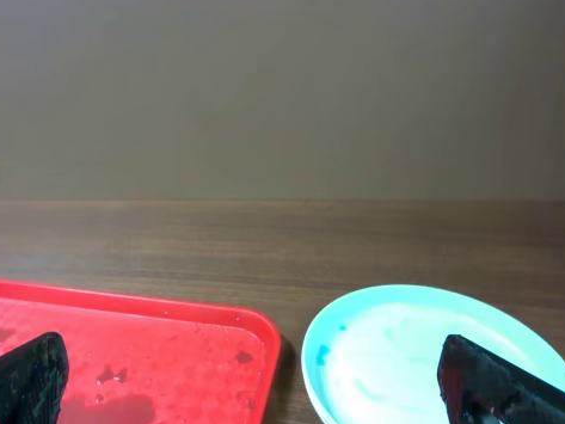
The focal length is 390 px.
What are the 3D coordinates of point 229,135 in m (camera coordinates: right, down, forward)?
(-0.085, -0.122, 0.614)

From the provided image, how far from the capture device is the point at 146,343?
0.350 m

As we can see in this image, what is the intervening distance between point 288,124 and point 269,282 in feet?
0.879

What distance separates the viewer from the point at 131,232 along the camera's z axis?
0.563 meters

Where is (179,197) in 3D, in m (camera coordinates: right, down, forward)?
(-0.182, -0.025, 0.671)

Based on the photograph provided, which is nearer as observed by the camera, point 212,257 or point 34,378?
point 34,378

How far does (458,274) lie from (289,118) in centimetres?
31.8

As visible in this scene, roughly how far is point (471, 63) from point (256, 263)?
0.393 metres

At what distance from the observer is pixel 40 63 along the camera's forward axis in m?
0.596

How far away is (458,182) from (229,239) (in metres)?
0.357

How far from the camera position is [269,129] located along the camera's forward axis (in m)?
0.604

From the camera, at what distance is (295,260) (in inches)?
18.78

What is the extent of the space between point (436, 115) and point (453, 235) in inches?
7.00

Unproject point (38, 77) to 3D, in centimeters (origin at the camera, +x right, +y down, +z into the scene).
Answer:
(-40.3, -22.3, 60.6)

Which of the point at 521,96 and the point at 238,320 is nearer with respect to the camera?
the point at 238,320

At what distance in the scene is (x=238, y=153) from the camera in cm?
62.6

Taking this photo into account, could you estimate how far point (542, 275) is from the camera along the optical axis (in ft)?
1.423

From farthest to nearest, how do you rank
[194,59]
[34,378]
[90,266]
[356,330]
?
[194,59]
[90,266]
[356,330]
[34,378]

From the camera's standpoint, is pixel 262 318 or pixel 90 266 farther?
pixel 90 266

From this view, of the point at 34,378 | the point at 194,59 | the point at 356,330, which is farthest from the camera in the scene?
the point at 194,59

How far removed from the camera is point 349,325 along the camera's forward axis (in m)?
0.352

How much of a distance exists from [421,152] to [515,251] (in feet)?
0.633

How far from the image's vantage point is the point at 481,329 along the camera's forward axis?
34.8cm
